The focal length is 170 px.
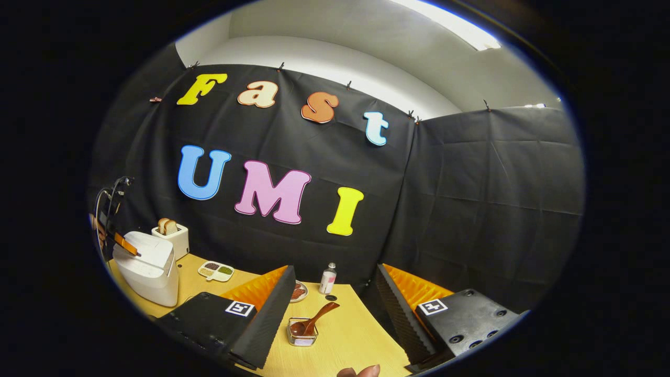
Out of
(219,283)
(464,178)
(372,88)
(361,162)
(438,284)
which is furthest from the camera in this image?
(372,88)

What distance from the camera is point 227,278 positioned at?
1.717 feet

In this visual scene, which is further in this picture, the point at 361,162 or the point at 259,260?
the point at 361,162

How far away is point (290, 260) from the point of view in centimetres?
82.4

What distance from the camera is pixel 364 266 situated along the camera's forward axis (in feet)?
3.162

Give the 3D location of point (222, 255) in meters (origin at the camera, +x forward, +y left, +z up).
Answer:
(0.705, 0.632, -0.400)

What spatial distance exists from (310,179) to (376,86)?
1.053 meters

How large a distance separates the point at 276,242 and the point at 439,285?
89.5cm

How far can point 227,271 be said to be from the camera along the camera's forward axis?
0.573 meters

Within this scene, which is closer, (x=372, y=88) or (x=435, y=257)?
(x=435, y=257)

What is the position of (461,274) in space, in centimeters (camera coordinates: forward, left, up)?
(51.8, -59.4, -44.2)

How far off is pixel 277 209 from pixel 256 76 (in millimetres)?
957

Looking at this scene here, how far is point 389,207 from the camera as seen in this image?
1004 millimetres

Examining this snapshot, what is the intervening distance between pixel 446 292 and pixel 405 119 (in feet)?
4.284

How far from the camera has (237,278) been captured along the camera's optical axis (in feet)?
1.860

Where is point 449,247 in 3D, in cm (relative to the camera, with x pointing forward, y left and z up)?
(63.7, -56.2, -31.3)

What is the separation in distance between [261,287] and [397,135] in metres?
1.182

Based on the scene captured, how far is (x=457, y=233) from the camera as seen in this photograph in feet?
2.071

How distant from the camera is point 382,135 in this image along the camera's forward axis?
3.277 ft

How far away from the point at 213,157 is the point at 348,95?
93.1 centimetres

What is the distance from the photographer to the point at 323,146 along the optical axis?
0.877 meters

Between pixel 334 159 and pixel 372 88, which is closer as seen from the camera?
pixel 334 159

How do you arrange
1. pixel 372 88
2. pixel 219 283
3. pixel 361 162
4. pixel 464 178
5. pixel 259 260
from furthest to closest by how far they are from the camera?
pixel 372 88 → pixel 361 162 → pixel 259 260 → pixel 464 178 → pixel 219 283
